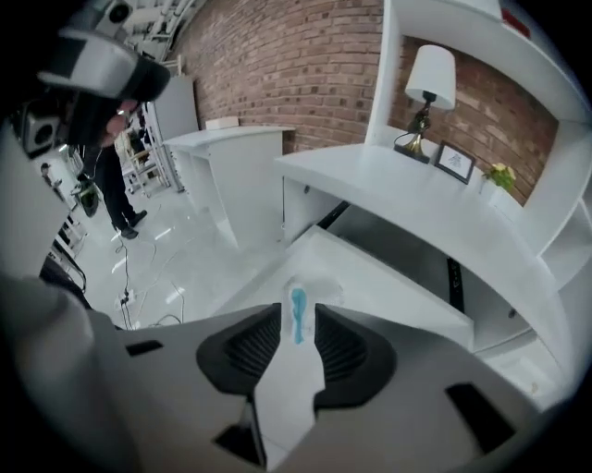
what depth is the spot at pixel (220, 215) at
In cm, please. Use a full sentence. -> From where the picture was taken, the spot at pixel (220, 215) is about 104.5 centimetres away.
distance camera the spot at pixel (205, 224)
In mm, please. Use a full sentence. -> From where the picture was taken, the spot at pixel (205, 224) is about 1035 millimetres away.
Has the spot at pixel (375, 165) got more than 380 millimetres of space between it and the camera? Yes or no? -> no
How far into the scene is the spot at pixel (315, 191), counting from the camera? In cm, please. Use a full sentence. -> Relative to the camera, the spot at pixel (315, 191) sits at a depth of 23.6 centimetres.
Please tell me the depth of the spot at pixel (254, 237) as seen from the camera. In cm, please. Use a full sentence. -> Relative to the camera, the spot at pixel (254, 237) sits at a depth of 100.8 centimetres.
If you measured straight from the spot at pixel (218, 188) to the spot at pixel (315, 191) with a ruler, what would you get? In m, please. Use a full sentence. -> The direct distance between the spot at pixel (218, 188) and the spot at pixel (315, 191) works out to 0.589 metres.
